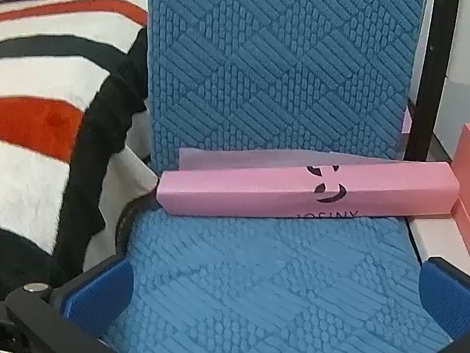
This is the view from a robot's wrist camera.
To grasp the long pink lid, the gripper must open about nine centimetres.
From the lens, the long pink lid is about sixty-one centimetres away.
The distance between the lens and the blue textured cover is fifty-six centimetres.
